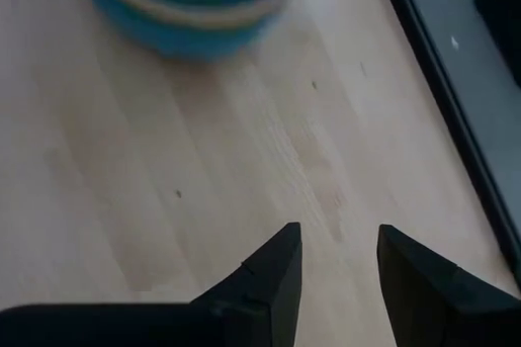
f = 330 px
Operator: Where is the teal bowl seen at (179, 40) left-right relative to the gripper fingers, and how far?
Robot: Left: 10.1 centimeters.
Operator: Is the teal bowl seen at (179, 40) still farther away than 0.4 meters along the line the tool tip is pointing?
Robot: Nope.
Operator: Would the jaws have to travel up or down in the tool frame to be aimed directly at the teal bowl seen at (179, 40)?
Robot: Up.
